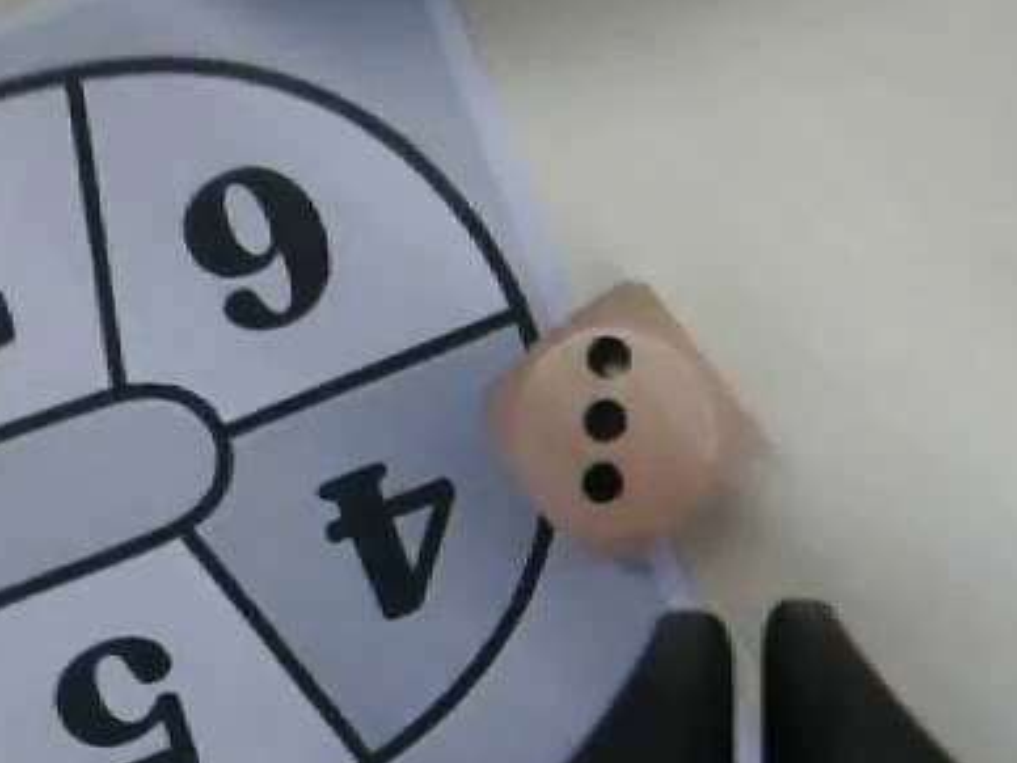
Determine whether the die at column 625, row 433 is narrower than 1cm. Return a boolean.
false
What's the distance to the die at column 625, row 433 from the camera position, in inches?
Looks like 6.5in.
